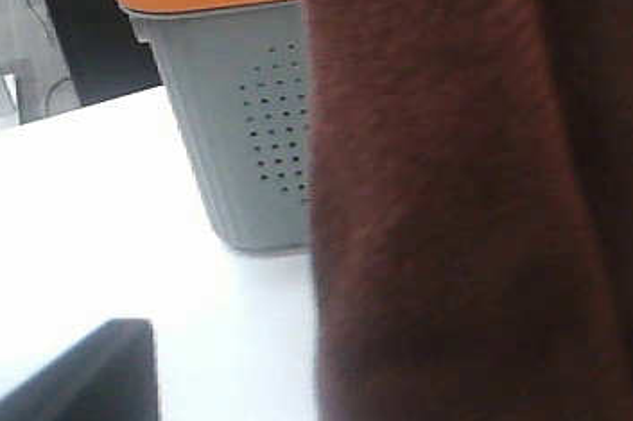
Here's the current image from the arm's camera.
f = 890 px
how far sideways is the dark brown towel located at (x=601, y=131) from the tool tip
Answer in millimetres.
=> right by 24
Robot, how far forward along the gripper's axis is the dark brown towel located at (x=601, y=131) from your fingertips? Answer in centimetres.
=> 0.9
